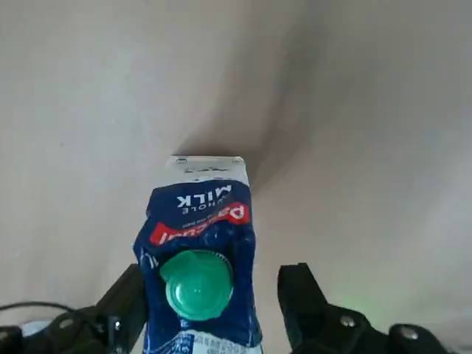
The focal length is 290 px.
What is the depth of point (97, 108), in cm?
28.1
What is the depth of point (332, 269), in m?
0.37
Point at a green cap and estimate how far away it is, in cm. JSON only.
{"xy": [197, 276], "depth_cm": 13.1}
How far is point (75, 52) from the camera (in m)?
0.26
